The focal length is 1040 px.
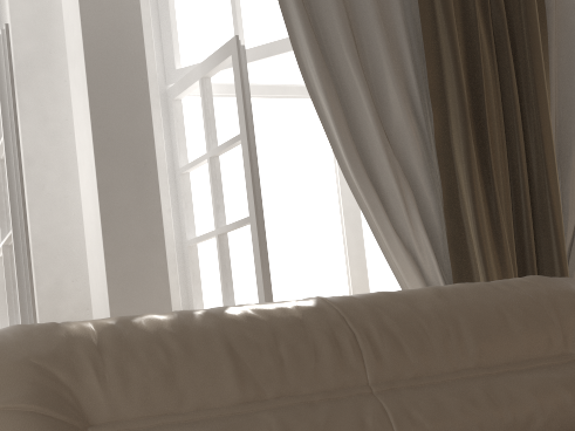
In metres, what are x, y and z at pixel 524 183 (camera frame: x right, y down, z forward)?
(0.82, -0.11, 3.55)

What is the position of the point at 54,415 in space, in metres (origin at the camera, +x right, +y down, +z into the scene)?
(-0.45, 0.39, 2.07)

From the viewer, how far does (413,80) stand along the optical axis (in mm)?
3496

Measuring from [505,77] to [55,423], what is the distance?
2.16m

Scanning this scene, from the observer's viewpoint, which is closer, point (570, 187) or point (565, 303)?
point (565, 303)

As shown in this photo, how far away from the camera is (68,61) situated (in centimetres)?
359

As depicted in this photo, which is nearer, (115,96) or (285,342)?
(285,342)

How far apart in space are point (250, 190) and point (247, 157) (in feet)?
0.34

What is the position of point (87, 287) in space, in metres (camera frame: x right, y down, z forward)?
(-0.68, 0.25, 3.67)

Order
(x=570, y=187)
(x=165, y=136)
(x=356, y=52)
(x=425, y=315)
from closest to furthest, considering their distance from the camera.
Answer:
(x=425, y=315)
(x=356, y=52)
(x=570, y=187)
(x=165, y=136)

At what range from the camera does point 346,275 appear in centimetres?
425

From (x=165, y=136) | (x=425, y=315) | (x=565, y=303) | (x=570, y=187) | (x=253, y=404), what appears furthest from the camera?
(x=165, y=136)

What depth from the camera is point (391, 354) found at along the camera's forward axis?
7.98 ft

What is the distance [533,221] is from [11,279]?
5.70 ft

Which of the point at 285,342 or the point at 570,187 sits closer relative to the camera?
the point at 285,342

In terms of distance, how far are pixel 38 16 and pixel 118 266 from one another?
0.99m

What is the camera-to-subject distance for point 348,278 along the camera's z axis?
4.24 m

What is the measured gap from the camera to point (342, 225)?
427cm

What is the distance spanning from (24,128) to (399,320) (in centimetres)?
173

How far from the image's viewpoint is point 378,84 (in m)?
3.47

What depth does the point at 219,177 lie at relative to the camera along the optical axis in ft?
12.1

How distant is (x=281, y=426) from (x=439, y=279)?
133 centimetres

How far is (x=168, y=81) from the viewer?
13.2ft
